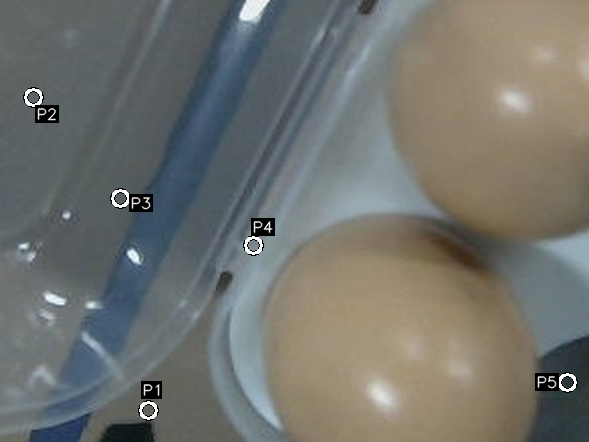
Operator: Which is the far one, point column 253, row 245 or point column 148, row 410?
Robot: point column 148, row 410
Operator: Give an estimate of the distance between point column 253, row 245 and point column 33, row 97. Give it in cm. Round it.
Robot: 6 cm
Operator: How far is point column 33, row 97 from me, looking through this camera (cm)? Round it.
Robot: 19 cm
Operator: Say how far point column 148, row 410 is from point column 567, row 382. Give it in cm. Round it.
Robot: 9 cm
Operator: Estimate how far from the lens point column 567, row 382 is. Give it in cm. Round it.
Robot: 18 cm
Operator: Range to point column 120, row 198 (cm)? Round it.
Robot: 19 cm
